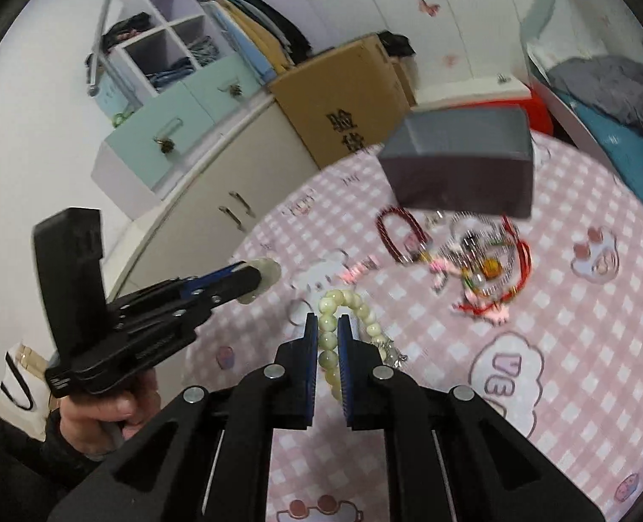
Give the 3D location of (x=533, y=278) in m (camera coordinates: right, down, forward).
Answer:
(0.162, 0.014, 0.151)

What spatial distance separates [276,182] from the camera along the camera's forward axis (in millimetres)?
986

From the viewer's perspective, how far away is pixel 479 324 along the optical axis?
158mm

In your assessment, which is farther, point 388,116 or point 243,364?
point 388,116

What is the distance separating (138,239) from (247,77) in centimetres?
85.5

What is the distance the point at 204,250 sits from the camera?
726 mm

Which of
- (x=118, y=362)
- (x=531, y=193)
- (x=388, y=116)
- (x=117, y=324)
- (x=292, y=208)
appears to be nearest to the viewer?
(x=118, y=362)

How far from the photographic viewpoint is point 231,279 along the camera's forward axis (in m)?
0.174

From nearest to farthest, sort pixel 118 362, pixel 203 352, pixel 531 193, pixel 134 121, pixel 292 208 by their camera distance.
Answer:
pixel 118 362 < pixel 531 193 < pixel 203 352 < pixel 292 208 < pixel 134 121

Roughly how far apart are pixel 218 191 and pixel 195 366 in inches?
24.69

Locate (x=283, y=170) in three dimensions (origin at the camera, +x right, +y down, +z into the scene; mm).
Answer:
(-155, -368, 1017)

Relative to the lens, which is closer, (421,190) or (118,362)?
(118,362)

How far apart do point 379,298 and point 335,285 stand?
0.049 metres

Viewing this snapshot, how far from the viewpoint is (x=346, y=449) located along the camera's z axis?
0.492 ft

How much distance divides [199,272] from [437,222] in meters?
0.674

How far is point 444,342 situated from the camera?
16.6 cm

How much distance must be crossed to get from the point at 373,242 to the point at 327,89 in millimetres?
851

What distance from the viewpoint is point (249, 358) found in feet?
0.797

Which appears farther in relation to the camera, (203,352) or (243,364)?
(203,352)

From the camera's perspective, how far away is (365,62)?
70.1 cm

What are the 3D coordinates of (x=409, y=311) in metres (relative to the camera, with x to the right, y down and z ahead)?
(0.069, 0.040, 0.196)

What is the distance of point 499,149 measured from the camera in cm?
15.3

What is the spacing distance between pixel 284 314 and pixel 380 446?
0.515ft
